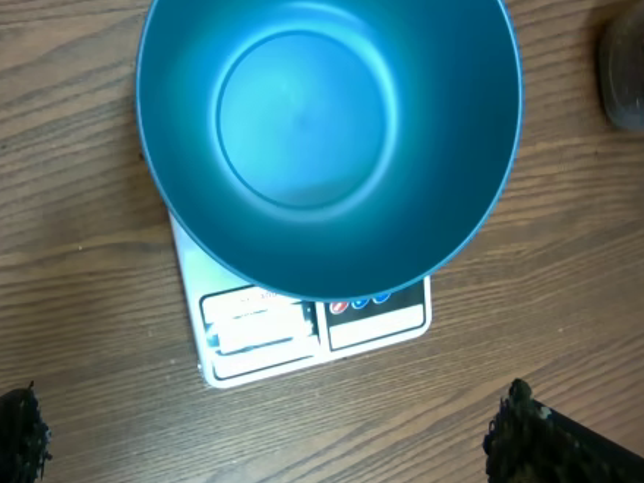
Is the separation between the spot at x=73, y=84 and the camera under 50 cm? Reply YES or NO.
YES
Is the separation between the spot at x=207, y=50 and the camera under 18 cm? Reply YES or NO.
NO
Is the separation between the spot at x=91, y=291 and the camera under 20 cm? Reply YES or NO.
NO
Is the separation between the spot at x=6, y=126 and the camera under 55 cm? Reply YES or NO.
YES
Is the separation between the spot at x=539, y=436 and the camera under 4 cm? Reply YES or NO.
NO
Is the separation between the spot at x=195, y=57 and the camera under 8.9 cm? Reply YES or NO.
NO
